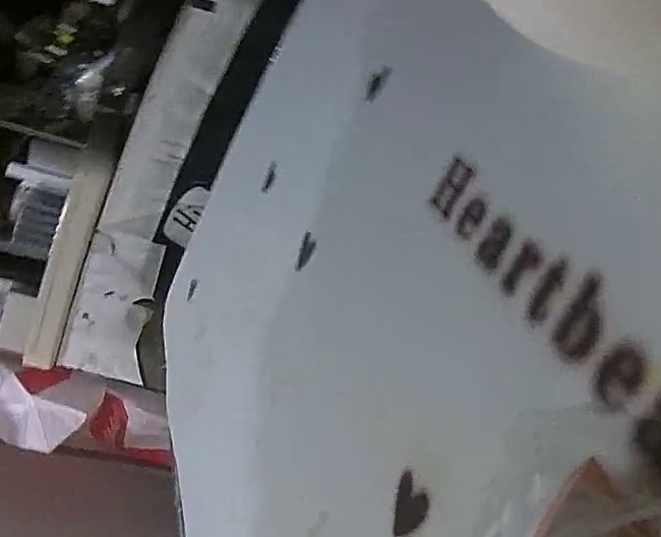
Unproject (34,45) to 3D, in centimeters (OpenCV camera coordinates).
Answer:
(-38.1, -29.7, 88.9)

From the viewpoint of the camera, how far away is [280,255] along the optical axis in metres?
0.511

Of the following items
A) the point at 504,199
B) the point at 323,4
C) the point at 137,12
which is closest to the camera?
the point at 504,199

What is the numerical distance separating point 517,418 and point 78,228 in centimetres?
80.3

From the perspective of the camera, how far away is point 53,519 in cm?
126.1

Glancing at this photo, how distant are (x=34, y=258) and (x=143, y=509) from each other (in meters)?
0.647

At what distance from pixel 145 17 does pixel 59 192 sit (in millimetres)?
240

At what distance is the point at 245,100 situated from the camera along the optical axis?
0.903 metres

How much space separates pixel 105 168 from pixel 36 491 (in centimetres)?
70.9

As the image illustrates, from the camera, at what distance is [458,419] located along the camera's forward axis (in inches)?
10.27

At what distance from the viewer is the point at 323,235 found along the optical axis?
44.9 centimetres

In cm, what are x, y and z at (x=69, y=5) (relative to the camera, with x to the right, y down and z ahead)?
(-34.1, -34.8, 89.9)

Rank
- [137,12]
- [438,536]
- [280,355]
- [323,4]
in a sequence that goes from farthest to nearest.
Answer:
[137,12]
[323,4]
[280,355]
[438,536]

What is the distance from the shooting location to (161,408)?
115.5 centimetres

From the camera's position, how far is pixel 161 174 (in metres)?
0.923

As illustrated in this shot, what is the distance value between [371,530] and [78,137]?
77.4 centimetres

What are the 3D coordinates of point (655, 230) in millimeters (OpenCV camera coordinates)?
(91, -14, 202)

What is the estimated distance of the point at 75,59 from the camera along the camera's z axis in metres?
0.893

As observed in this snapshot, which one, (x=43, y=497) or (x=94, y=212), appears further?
(x=43, y=497)

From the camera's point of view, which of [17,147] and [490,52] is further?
[17,147]

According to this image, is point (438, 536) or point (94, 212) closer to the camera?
point (438, 536)

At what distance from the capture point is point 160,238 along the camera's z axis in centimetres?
95.8

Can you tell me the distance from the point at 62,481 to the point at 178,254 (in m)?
0.647
